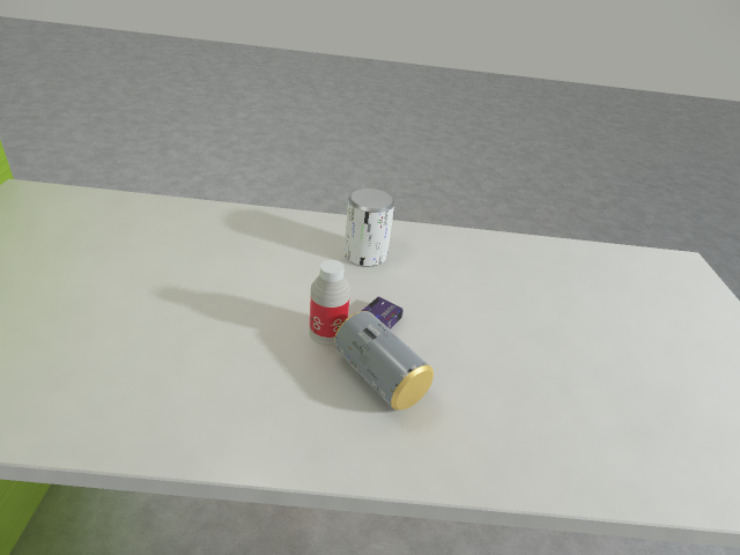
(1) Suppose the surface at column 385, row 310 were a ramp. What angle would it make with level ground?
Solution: 0 degrees
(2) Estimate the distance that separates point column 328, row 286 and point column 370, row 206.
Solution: 19.5cm
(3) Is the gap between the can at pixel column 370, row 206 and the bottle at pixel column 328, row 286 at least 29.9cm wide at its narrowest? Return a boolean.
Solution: False
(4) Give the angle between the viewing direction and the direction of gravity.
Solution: 54 degrees
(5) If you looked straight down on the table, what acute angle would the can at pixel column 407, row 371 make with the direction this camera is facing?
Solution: 43 degrees
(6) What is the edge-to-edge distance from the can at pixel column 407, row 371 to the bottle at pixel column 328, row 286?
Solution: 1.6cm
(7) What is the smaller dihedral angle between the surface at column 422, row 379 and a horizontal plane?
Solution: 90 degrees
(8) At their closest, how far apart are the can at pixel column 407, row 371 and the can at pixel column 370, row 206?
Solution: 17.0cm
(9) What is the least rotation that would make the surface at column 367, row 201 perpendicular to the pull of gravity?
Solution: 1 degree
